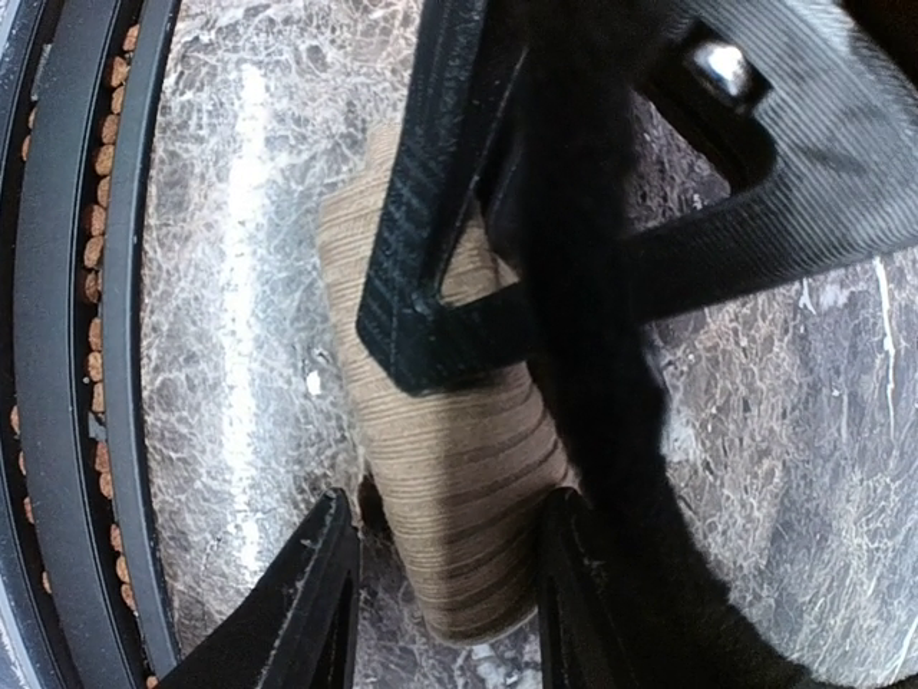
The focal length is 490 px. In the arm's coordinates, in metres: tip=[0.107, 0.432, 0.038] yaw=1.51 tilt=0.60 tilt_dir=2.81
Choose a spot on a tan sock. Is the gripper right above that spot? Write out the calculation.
Tan sock: at (466, 462)
Where the gripper would land: (450, 518)
Gap right in the image: about 0.002 m
Gap up in the image: about 0.010 m
Image right, in the arm's axes = (cos(yaw), sin(yaw)) = (cos(1.51), sin(1.51)) = (0.061, 0.998)
Image up, in the arm's axes = (-sin(yaw), cos(yaw)) = (-0.998, 0.061)
Move = gap right * image right + gap up * image up = 0.002 * (0.061, 0.998) + 0.010 * (-0.998, 0.061) = (-0.010, 0.003) m
Goal = tip + move = (0.107, 0.432) + (-0.010, 0.003) = (0.097, 0.435) m
Length of the move = sqrt((-0.010)^2 + 0.003^2) = 0.010 m
Lined up (within 0.02 m)? 0.010 < 0.02, so yes
